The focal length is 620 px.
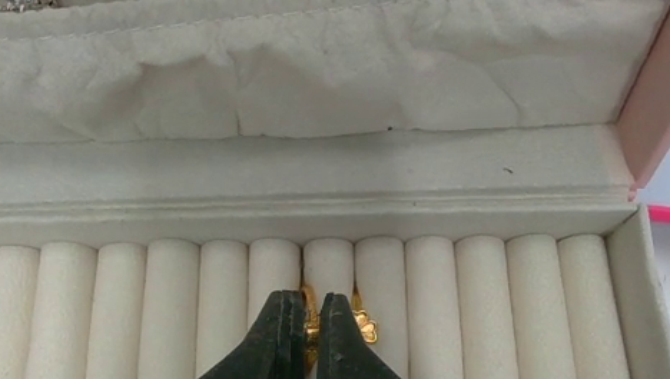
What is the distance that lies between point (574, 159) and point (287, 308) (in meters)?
0.080

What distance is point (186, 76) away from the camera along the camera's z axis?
131mm

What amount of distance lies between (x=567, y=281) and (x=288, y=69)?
87mm

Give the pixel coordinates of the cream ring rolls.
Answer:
(158, 325)

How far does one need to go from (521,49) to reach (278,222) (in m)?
0.069

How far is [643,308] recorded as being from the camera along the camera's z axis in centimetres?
14.1

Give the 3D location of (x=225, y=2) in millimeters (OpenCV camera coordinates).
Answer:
(-21, -36, 122)

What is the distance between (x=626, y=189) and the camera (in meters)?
0.149

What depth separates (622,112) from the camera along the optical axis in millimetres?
152

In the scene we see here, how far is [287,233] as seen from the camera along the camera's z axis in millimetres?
160

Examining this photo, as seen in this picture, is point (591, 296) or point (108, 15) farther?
point (591, 296)

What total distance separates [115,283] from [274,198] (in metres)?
0.047

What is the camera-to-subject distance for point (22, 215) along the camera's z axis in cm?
15.7

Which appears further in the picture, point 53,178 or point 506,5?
point 53,178

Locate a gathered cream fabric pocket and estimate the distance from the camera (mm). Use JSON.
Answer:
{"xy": [199, 67], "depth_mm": 128}

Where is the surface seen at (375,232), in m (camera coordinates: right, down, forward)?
(0.010, 0.011, 0.159)

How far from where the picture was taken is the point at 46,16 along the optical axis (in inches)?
4.82

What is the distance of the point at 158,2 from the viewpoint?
12.2cm

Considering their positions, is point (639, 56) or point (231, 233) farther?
point (231, 233)
